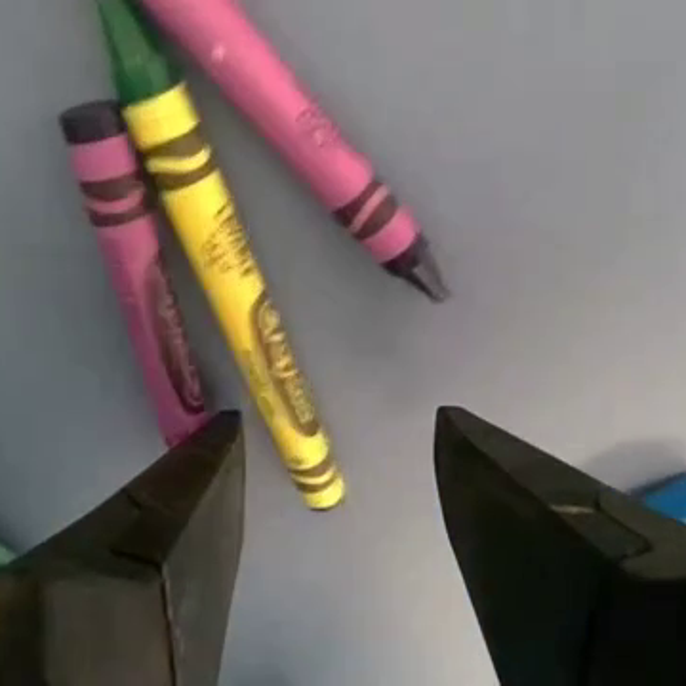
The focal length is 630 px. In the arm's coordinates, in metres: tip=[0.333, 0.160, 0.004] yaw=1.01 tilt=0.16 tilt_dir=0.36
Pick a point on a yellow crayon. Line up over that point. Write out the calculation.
Yellow crayon: at (162, 122)
Going straight down, the gripper lands at: (334, 431)
Gap right in the image ~ -0.026 m
Gap up in the image ~ 0.055 m
Image right, in the arm's axes = (cos(yaw), sin(yaw)) = (cos(1.01), sin(1.01)) = (0.532, 0.847)
Image up, in the arm's axes = (-sin(yaw), cos(yaw)) = (-0.847, 0.532)
Move = gap right * image right + gap up * image up = -0.026 * (0.532, 0.847) + 0.055 * (-0.847, 0.532) = (-0.060, 0.007) m
Goal = tip + move = (0.333, 0.160) + (-0.060, 0.007) = (0.273, 0.167) m
Distance to move = sqrt((-0.060)**2 + 0.007**2) = 0.060 m
Lined up before the move (within 0.02 m)? 0.060 >= 0.02, so no
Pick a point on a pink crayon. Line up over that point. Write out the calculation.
Pink crayon: at (231, 60)
Going straight down, the gripper lands at: (334, 431)
Gap right in the image ~ -0.017 m
Gap up in the image ~ 0.061 m
Image right, in the arm's axes = (cos(yaw), sin(yaw)) = (cos(1.01), sin(1.01)) = (0.532, 0.847)
Image up, in the arm's axes = (-sin(yaw), cos(yaw)) = (-0.847, 0.532)
Move = gap right * image right + gap up * image up = -0.017 * (0.532, 0.847) + 0.061 * (-0.847, 0.532) = (-0.061, 0.018) m
Goal = tip + move = (0.333, 0.160) + (-0.061, 0.018) = (0.272, 0.178) m
Distance to move = sqrt((-0.061)**2 + 0.018**2) = 0.064 m
Lined up before the move (within 0.02 m)? 0.064 >= 0.02, so no
